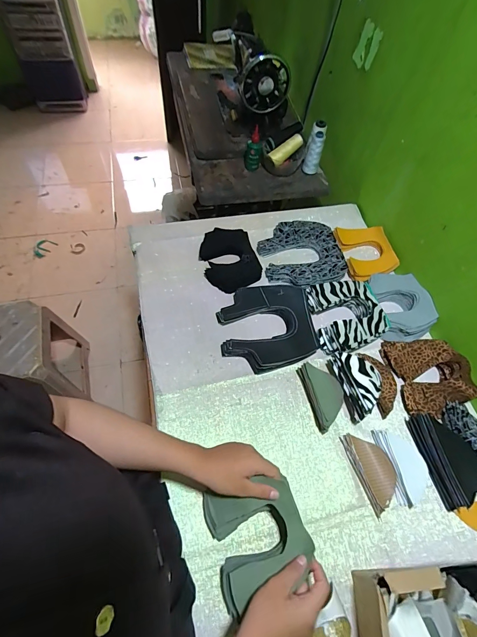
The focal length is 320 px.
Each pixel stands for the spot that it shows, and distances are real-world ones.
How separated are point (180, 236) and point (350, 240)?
1.395ft

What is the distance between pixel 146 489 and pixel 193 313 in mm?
348

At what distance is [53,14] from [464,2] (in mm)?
1988

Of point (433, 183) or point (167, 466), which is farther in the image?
point (433, 183)

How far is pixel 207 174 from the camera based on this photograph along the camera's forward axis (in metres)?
0.913

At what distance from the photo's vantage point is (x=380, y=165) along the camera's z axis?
80.8 centimetres

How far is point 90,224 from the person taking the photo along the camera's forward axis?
171.5 centimetres

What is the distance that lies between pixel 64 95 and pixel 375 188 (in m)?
2.190

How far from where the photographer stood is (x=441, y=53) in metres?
0.565

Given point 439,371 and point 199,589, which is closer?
point 199,589

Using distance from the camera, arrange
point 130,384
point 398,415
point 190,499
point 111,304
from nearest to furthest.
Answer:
point 190,499 → point 398,415 → point 130,384 → point 111,304

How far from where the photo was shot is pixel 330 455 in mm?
560

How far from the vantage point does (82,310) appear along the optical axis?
4.862 feet

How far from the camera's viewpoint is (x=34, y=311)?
1.007 meters

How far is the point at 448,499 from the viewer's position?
0.525m

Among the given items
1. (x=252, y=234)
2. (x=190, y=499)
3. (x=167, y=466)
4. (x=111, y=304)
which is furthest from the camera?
(x=111, y=304)

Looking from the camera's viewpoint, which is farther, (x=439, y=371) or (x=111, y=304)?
(x=111, y=304)

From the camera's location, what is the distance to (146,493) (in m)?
0.424

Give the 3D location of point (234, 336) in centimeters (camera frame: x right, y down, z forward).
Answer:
(-0.8, 3.7, 65.7)

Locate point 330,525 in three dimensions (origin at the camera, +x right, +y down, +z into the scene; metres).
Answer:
(0.146, 0.328, 0.509)

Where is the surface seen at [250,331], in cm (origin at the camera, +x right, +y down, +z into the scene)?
(2.4, 2.6, 67.1)

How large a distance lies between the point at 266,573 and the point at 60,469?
0.333 meters

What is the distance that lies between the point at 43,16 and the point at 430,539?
8.233 ft
